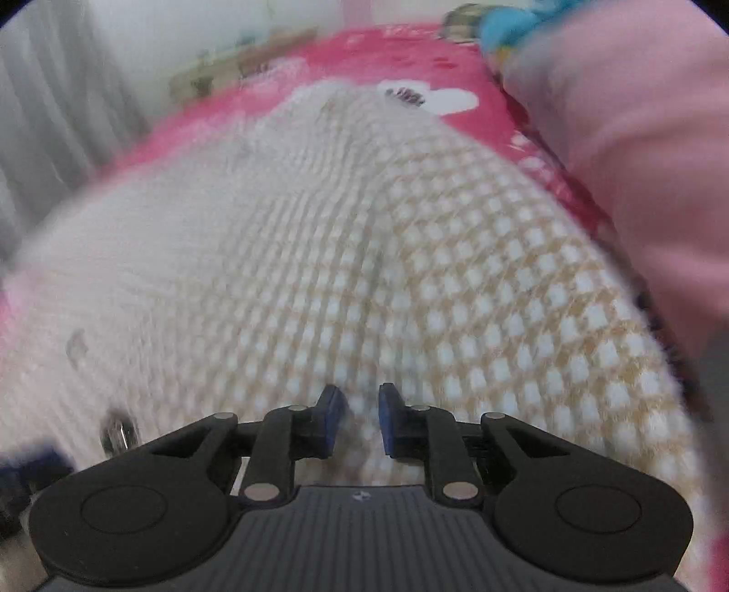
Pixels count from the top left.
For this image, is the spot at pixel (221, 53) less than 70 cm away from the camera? No
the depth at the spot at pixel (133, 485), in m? 0.05 m
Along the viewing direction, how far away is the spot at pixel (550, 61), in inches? 6 in
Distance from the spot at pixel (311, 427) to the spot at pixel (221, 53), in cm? 157 cm
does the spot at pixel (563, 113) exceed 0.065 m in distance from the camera Yes
